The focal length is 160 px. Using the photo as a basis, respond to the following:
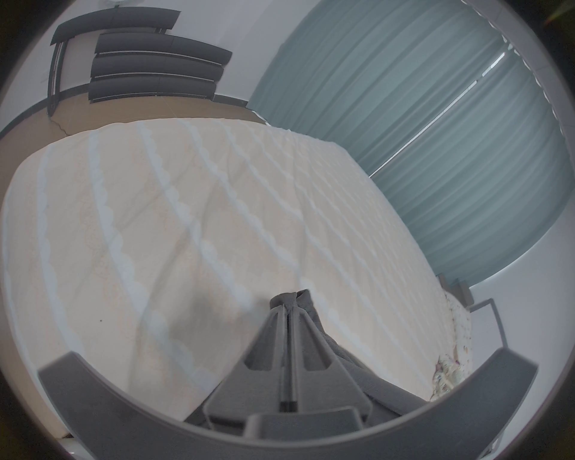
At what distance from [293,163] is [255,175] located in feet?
0.479

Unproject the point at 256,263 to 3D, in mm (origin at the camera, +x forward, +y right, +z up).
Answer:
(172, -34, -37)

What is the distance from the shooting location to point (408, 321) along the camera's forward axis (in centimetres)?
30.6

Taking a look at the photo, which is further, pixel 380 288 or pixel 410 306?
pixel 410 306

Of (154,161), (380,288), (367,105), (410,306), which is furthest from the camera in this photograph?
(367,105)

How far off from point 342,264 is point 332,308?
8.6 cm

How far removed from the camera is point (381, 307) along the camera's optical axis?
0.863 feet

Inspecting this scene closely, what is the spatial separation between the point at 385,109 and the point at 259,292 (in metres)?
1.593

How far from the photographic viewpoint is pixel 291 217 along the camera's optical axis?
248mm

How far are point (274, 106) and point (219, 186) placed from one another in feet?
5.969

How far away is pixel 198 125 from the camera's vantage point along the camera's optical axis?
225 millimetres

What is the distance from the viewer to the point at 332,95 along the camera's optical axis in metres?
1.122

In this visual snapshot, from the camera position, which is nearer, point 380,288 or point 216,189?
point 216,189

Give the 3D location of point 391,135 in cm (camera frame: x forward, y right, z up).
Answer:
(102.9, 88.1, 79.8)

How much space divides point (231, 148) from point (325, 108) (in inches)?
57.46

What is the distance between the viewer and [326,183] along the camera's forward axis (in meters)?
0.424

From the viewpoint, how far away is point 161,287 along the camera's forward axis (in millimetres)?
104

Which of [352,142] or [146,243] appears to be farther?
[352,142]

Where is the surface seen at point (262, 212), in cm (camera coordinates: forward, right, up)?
(22.1, -3.4, 2.5)

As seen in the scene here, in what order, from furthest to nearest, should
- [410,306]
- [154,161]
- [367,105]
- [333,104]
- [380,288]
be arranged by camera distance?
1. [333,104]
2. [367,105]
3. [410,306]
4. [380,288]
5. [154,161]

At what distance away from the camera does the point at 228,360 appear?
0.103 m

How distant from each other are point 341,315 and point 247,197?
8.58 inches

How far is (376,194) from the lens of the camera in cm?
81.5
